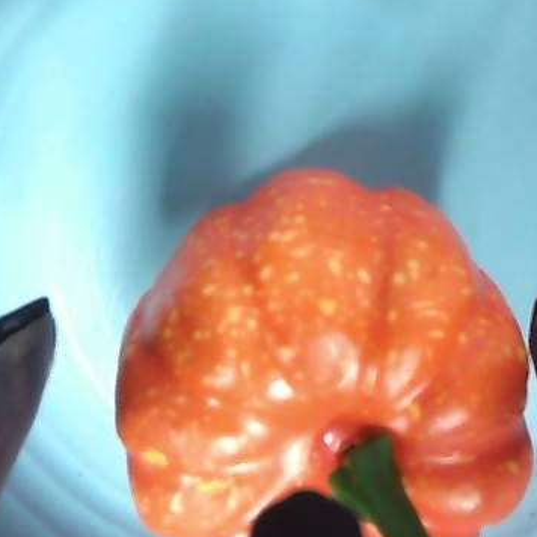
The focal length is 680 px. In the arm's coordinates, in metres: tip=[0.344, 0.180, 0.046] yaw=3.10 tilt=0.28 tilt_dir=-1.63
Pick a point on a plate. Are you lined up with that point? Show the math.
Plate: at (144, 20)
Spot straight below the gripper: (294, 316)
Error right in the image ≈ -0.035 m
Error up in the image ≈ 0.061 m
Image right, in the arm's axes = (cos(yaw), sin(yaw)) = (cos(3.10), sin(3.10)) = (-0.999, 0.042)
Image up, in the arm's axes = (-sin(yaw), cos(yaw)) = (-0.042, -0.999)
Move = error right * image right + error up * image up = -0.035 * (-0.999, 0.042) + 0.061 * (-0.042, -0.999) = (0.032, -0.062) m
Target = tip + move = (0.344, 0.180) + (0.032, -0.062) = (0.376, 0.118) m
Distance to move = sqrt(0.032^2 + (-0.062)^2) = 0.070 m
Lined up (within 0.02 m)? 0.070 >= 0.02, so no
